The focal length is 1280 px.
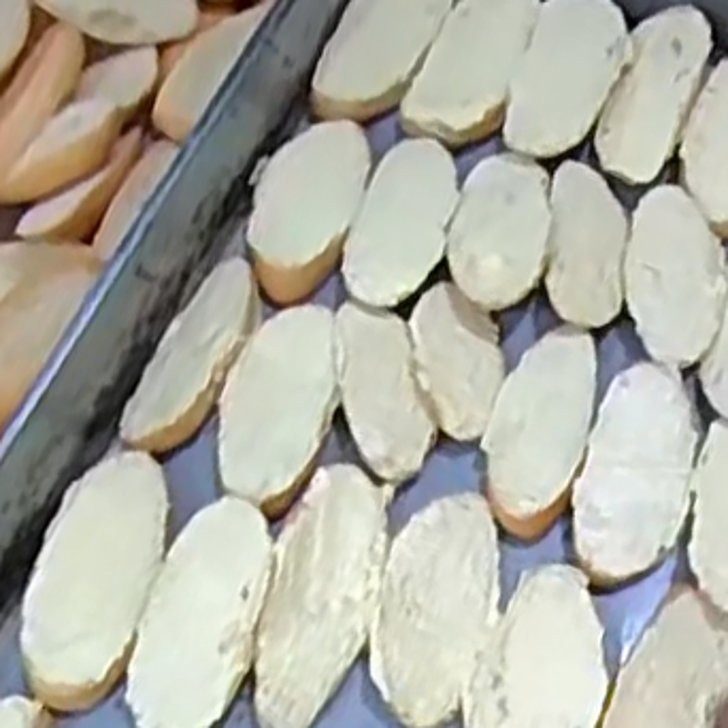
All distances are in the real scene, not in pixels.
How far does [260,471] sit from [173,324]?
8.4 centimetres

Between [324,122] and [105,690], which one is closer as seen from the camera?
[105,690]

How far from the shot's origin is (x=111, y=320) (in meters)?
0.51

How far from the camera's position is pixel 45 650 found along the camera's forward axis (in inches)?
18.76

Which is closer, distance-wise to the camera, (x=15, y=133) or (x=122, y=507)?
(x=122, y=507)

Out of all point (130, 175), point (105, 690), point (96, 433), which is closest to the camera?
point (105, 690)

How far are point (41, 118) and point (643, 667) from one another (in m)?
0.36

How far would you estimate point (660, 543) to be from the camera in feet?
1.55

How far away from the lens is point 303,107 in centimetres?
59.0

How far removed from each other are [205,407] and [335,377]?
54 millimetres

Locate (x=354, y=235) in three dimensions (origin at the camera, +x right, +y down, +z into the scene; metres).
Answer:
(-0.004, -0.055, 0.547)

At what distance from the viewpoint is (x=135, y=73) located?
23.66 inches

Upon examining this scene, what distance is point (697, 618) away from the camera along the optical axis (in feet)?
1.50

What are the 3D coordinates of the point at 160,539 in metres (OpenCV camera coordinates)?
(-0.077, 0.067, 0.493)

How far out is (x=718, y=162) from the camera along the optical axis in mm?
547

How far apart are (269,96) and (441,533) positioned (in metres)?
0.21

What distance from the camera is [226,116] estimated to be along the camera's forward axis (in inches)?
21.12

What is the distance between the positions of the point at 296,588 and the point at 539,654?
0.299ft

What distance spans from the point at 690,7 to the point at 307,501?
0.28 meters

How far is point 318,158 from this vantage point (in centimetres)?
57.1

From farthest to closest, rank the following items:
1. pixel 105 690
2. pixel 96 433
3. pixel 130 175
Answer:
pixel 130 175
pixel 96 433
pixel 105 690

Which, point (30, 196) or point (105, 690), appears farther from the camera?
point (30, 196)

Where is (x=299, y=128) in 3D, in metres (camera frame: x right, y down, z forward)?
(-0.029, -0.107, 0.589)
